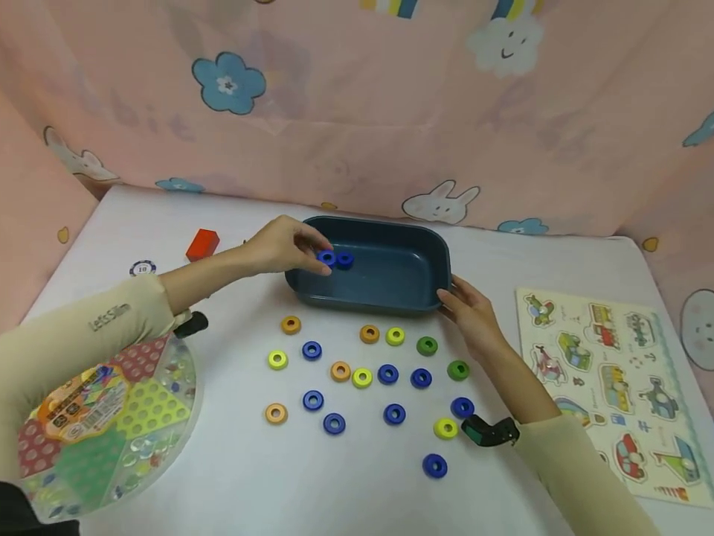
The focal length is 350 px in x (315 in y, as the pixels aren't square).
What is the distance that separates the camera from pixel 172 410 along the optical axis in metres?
0.44

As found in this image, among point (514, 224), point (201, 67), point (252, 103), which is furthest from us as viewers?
point (514, 224)

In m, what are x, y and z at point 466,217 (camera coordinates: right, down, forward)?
(0.196, -0.100, 0.648)

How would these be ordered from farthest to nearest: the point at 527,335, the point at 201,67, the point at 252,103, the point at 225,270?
1. the point at 527,335
2. the point at 252,103
3. the point at 201,67
4. the point at 225,270

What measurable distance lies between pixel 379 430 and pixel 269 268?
28.1cm

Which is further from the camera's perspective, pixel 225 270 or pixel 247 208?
pixel 247 208

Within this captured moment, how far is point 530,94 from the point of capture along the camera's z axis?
0.45 metres

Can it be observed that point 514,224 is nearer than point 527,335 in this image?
No

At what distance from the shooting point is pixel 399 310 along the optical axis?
56.3cm

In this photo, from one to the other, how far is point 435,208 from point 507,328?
0.799 ft

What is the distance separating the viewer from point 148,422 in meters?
0.43

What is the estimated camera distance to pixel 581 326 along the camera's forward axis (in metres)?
0.58

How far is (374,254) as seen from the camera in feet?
1.96

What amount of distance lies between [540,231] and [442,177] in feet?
0.78

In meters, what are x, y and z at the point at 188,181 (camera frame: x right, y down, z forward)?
(-0.303, -0.172, 0.610)

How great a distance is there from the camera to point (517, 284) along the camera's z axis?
61.7 centimetres

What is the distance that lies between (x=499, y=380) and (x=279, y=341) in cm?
29.7

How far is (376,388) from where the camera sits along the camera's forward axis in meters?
0.49

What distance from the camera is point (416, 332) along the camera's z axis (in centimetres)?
54.8

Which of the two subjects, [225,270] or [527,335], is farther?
[527,335]

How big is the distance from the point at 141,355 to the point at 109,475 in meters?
0.16

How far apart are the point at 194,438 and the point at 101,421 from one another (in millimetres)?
116

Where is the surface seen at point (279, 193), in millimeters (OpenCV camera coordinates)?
(-139, -148, 619)
